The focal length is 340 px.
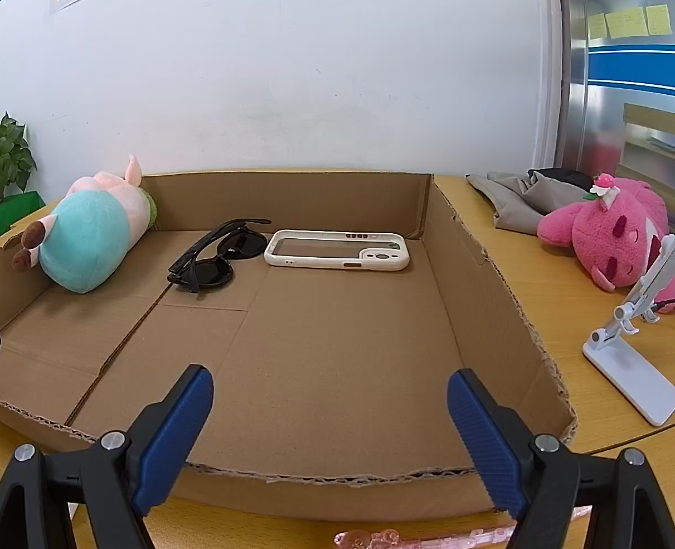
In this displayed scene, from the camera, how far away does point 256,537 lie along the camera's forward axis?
12.3cm

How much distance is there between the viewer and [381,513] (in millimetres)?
120

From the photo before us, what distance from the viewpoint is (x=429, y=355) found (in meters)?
0.238

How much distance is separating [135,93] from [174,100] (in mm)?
140

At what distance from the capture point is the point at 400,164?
861 millimetres

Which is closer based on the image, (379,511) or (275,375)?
(379,511)

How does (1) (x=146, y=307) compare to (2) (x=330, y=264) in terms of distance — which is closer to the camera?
(1) (x=146, y=307)

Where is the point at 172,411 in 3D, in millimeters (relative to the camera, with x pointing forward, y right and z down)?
(80, -45, 37)

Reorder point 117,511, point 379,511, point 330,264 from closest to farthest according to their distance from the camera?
point 117,511
point 379,511
point 330,264

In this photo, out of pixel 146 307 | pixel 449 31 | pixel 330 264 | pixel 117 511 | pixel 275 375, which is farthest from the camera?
pixel 449 31

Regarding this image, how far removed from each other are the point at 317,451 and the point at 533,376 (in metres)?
0.116

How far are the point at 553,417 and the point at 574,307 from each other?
0.854 feet

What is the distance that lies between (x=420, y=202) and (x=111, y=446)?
391 mm

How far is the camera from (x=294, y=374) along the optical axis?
0.219 meters

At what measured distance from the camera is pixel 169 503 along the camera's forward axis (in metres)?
0.131

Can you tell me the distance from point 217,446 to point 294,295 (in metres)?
0.162

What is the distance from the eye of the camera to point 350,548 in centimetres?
11.3

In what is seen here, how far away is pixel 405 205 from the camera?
0.399m

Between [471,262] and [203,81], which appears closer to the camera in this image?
[471,262]

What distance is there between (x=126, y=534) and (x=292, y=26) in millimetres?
934

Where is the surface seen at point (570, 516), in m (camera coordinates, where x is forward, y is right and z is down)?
(0.043, 0.047, 0.048)

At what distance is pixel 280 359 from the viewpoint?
23.2cm

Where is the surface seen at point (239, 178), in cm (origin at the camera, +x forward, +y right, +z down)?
(39.2, -11.9, -11.7)
